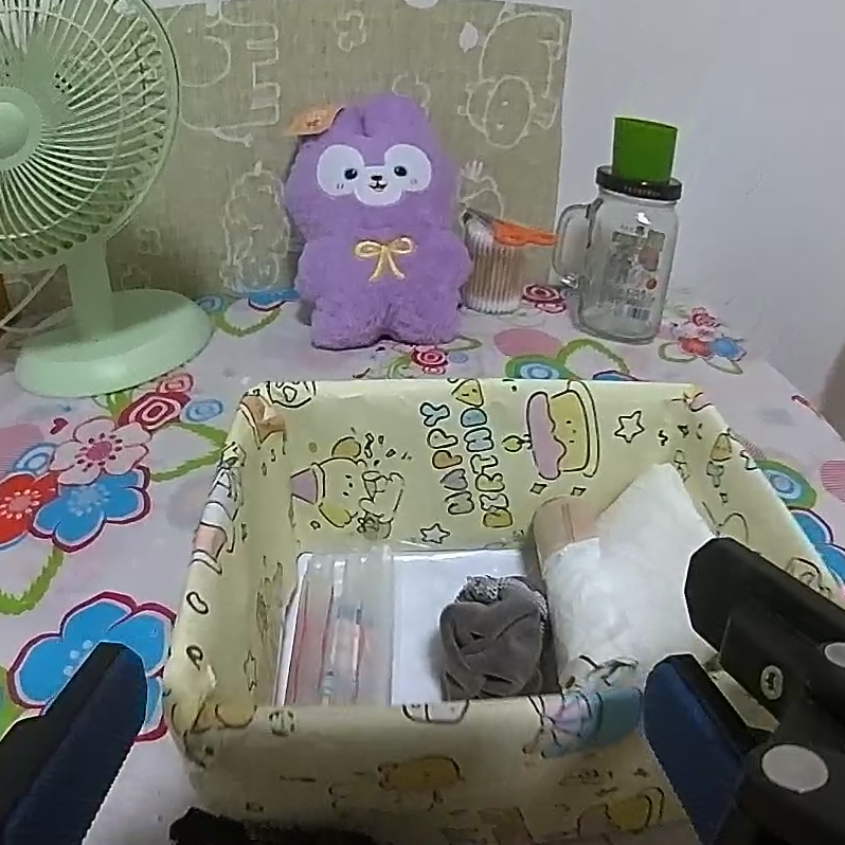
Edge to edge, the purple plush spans 12.6 centimetres.
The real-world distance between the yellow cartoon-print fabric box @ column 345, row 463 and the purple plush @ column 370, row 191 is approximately 29.5 centimetres.
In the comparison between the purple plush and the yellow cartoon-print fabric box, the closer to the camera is the yellow cartoon-print fabric box.
